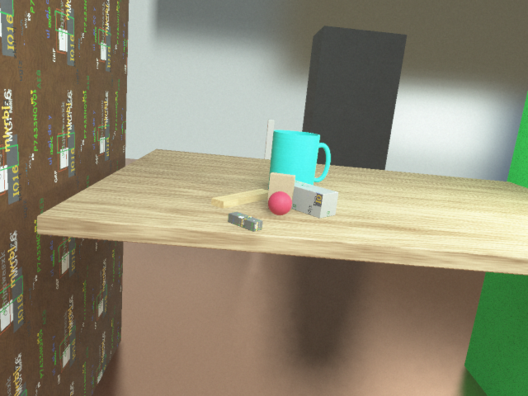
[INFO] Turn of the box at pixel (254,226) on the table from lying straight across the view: 42 deg
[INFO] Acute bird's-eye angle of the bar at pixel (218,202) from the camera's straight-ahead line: 35 deg
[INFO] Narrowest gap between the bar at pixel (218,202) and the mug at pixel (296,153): 2.8 cm
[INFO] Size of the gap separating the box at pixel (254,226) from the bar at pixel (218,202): 7.2 cm
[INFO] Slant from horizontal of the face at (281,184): 90 deg
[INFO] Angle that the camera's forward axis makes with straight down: 77 deg
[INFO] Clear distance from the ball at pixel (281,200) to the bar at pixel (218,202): 6.4 cm
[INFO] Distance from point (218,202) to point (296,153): 20.9 cm
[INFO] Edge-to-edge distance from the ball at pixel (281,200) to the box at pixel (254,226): 7.0 cm
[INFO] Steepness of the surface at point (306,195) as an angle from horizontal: 90 deg
